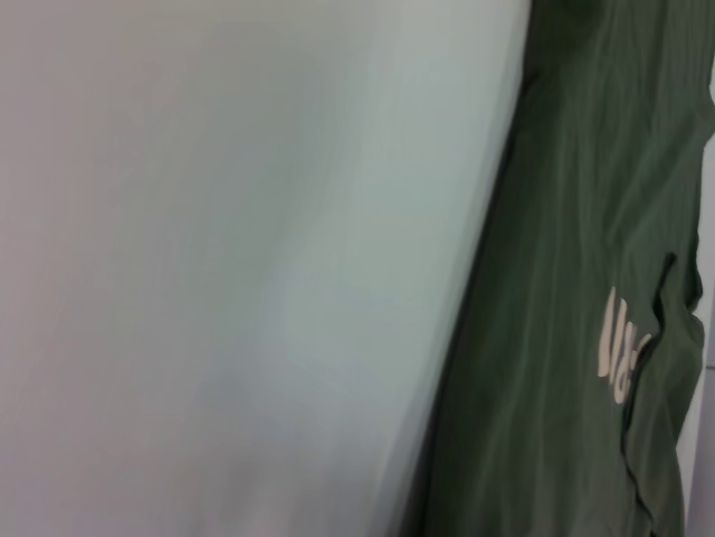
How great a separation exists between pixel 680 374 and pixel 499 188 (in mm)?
363

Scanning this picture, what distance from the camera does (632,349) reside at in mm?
430

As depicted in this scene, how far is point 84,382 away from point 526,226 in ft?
0.531

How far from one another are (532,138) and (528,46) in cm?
3.7

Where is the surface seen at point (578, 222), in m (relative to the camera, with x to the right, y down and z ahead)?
(0.085, -0.019, 0.255)

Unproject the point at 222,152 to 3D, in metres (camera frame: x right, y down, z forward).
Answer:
(-0.022, -0.021, 0.118)

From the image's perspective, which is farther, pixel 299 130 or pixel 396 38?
pixel 396 38

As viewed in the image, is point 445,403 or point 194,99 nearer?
point 194,99

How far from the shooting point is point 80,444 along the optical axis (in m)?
0.098

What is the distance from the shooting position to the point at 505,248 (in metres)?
0.223

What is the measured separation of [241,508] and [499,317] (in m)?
0.115

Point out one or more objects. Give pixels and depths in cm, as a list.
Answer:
- shirt [559, 337]: 25.3 cm

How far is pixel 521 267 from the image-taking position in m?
0.223

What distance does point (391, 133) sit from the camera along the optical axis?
166 millimetres

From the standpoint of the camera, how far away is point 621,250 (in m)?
0.369

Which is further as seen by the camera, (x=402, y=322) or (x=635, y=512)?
(x=635, y=512)

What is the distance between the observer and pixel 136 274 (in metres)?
0.104

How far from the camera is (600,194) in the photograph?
0.326m
